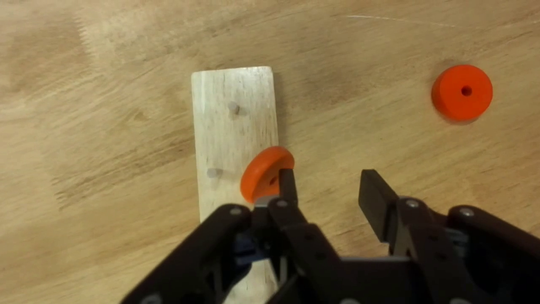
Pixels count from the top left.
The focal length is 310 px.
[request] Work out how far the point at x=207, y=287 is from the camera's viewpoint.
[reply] 8.5 cm
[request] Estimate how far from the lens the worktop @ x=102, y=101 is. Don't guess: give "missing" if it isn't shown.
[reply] 21.2 cm
